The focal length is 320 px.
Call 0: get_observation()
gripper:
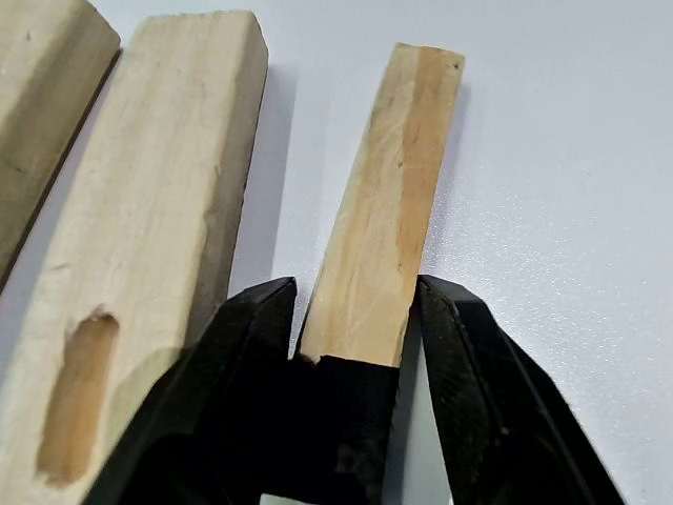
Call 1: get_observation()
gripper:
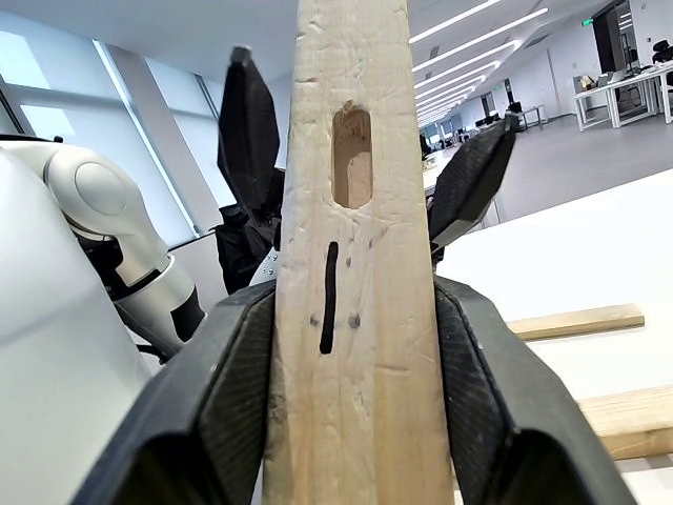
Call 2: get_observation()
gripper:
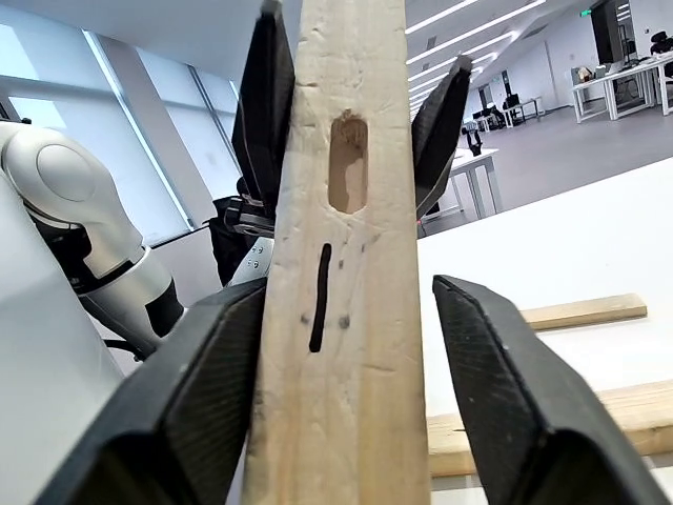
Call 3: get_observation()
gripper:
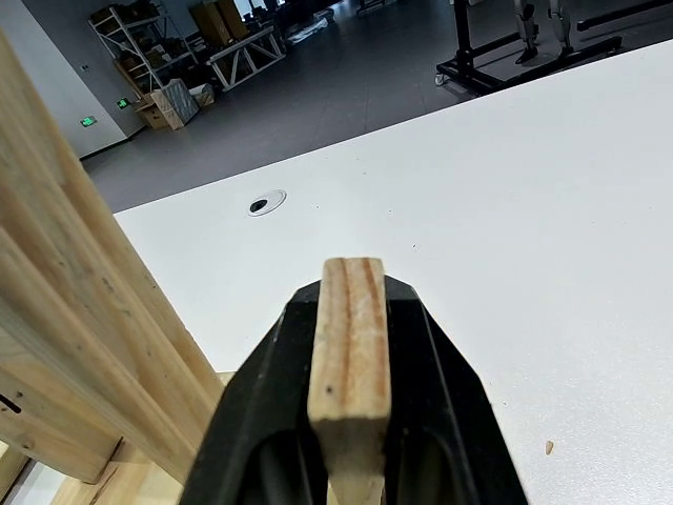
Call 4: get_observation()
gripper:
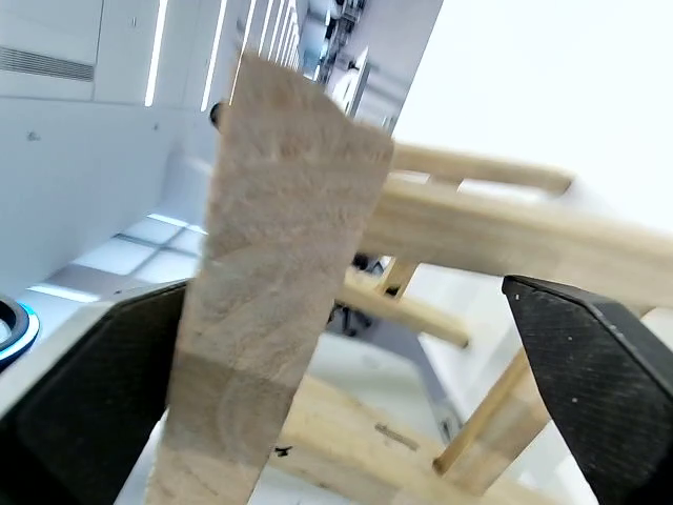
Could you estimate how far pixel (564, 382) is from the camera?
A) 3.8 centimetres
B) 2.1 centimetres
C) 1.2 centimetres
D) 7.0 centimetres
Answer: D
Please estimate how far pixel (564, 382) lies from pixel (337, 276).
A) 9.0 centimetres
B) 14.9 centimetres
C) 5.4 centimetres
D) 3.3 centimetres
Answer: C
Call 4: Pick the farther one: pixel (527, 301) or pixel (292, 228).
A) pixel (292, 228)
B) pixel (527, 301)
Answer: B
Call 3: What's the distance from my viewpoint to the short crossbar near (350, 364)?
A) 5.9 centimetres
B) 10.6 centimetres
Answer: A
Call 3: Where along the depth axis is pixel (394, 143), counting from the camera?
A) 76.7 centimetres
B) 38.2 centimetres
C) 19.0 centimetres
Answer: B
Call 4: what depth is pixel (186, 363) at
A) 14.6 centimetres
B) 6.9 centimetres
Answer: B
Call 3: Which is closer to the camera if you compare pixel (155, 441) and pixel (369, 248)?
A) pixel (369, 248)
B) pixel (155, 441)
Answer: B
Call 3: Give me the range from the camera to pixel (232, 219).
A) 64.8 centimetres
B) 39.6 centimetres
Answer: B
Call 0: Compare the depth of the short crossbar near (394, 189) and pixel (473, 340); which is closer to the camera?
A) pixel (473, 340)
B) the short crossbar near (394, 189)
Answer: A
